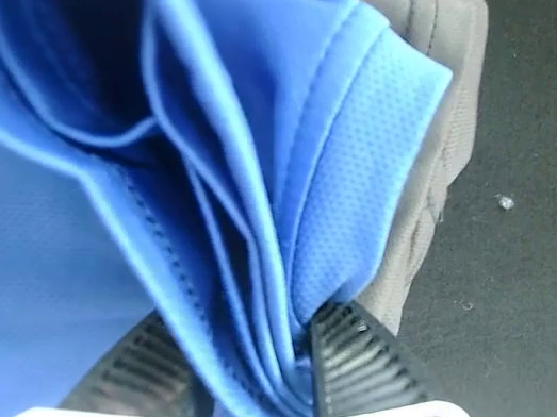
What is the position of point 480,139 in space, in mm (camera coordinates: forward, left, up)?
(247, -103, 35)

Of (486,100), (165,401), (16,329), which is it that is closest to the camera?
(165,401)

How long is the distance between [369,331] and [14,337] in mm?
113

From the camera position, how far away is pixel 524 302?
0.844ft

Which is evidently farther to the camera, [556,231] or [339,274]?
[556,231]

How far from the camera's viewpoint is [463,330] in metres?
0.246

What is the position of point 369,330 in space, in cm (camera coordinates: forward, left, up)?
(11.0, -2.0, -2.7)

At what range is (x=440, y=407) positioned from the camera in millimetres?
88

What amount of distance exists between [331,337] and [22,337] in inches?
4.08

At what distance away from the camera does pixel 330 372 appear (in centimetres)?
9.9

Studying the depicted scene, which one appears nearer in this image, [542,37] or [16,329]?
[16,329]

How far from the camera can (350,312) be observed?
11.6 centimetres

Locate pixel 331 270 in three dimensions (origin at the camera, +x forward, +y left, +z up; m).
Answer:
(0.114, -0.012, -0.015)

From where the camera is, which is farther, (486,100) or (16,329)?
(486,100)

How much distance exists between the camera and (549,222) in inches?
10.27

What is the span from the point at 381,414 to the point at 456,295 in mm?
173

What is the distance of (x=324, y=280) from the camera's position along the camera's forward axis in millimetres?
114

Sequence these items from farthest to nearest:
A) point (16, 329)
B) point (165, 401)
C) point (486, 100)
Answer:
point (486, 100) > point (16, 329) > point (165, 401)

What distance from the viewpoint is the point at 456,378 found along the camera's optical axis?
0.247m

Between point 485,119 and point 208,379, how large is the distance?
20.6cm

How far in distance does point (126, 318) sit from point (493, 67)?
0.700ft

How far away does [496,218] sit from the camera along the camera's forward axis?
0.824ft
